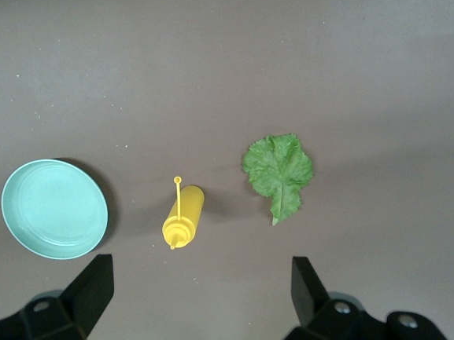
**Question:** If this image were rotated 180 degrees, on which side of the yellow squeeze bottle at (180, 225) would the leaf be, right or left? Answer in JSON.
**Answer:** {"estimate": "left"}

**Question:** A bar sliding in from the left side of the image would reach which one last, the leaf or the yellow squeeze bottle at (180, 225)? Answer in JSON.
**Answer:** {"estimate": "the leaf"}

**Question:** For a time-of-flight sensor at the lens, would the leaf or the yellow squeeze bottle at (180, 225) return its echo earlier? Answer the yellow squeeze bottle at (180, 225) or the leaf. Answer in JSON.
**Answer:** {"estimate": "the yellow squeeze bottle"}

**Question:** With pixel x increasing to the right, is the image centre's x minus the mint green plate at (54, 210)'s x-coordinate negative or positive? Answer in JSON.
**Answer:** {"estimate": "positive"}

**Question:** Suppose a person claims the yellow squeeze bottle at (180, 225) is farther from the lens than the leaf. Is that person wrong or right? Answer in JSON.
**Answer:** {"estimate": "wrong"}

